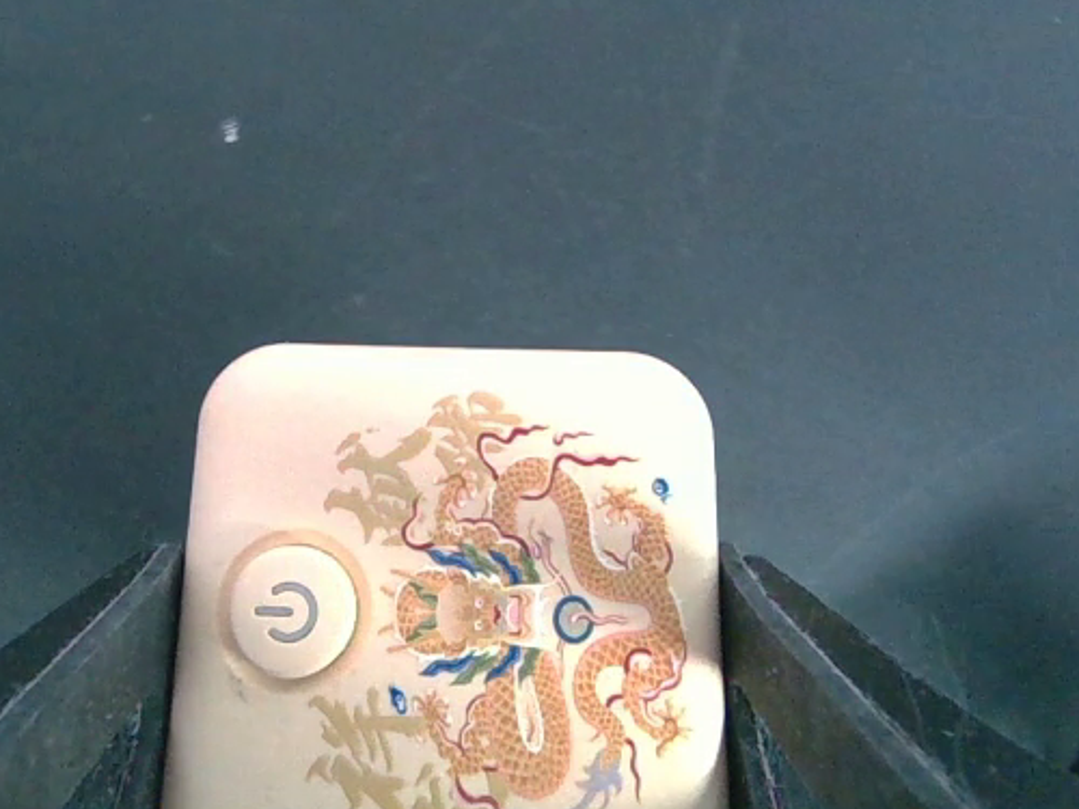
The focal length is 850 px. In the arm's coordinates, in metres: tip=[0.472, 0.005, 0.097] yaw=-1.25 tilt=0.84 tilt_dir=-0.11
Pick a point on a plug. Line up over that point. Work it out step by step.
Plug: at (462, 432)
Where the gripper would land: (451, 582)
Gap right in the image ≈ -0.002 m
Gap up in the image ≈ 0.016 m
Image right, in the arm's axes = (cos(yaw), sin(yaw)) = (cos(-1.25), sin(-1.25)) = (0.315, -0.949)
Image up, in the arm's axes = (-sin(yaw), cos(yaw)) = (0.949, 0.315)
Move = gap right × image right + gap up × image up = -0.002 × (0.315, -0.949) + 0.016 × (0.949, 0.315) = (0.015, 0.007) m
Target = tip + move = (0.472, 0.005) + (0.015, 0.007) = (0.487, 0.012) m
Distance to move = √(0.015² + 0.007²) = 0.017 m
Lined up already (within 0.02 m)? 0.017 < 0.02, so yes
